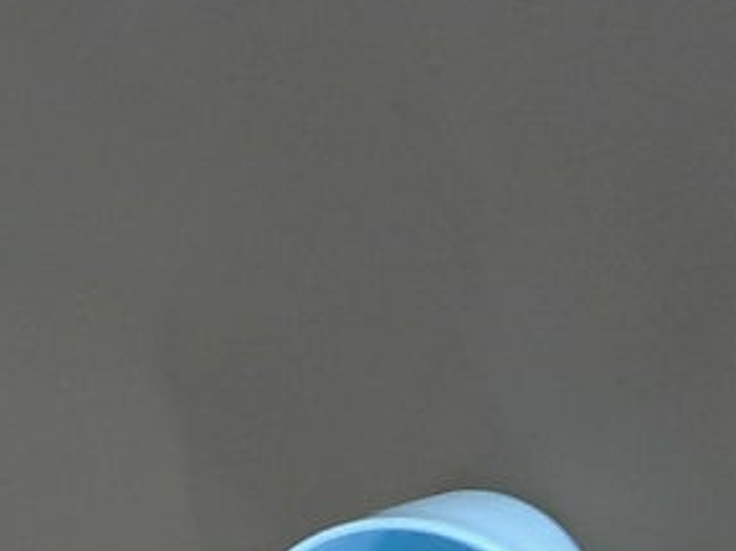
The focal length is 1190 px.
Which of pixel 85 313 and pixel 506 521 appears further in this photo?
pixel 85 313

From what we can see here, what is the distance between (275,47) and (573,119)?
7.9cm

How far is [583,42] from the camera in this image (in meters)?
0.290

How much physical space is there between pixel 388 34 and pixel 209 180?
0.061 metres

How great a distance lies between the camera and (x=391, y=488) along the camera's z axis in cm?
30.4

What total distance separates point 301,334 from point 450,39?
0.276ft

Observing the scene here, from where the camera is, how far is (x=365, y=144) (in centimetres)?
30.4

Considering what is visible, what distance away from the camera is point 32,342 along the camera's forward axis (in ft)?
1.080

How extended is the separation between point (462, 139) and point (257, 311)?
7.0 centimetres

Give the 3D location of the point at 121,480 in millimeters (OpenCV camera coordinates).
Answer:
(-68, 57, 323)

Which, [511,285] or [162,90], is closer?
[511,285]

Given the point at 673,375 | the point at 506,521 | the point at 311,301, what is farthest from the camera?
the point at 311,301

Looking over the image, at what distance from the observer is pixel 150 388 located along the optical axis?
1.050ft

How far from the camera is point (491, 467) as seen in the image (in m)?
0.297

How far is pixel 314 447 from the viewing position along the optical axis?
0.309m

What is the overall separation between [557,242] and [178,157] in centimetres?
10.3

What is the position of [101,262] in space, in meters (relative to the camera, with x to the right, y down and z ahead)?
(-0.074, -0.004, 0.324)

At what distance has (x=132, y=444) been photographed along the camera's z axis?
32.2 cm

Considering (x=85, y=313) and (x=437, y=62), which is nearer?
(x=437, y=62)

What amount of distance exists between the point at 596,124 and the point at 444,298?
0.183ft

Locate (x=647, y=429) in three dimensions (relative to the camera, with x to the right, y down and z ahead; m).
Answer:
(0.066, 0.037, 0.288)

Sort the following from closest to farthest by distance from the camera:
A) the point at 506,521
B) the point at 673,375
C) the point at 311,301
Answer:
the point at 506,521 → the point at 673,375 → the point at 311,301

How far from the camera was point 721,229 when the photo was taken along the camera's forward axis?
28.3 centimetres
